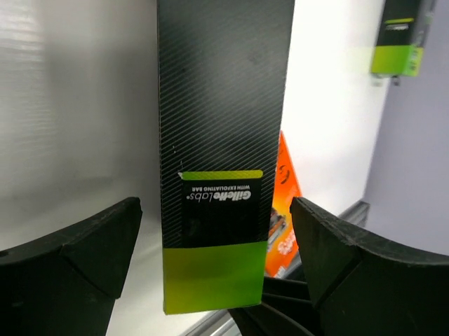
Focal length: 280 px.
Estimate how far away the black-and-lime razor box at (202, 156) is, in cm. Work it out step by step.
Physical size ≈ 5.4 cm
Edge pixels: (160, 156), (276, 156)
Apparent size = 276 - 160 = 116 px
Depth = focal length * physical size / apparent size = 280 * 5.4 / 116 = 13.0 cm
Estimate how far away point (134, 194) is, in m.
0.202
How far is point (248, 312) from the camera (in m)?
0.161
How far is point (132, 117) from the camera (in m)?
0.185
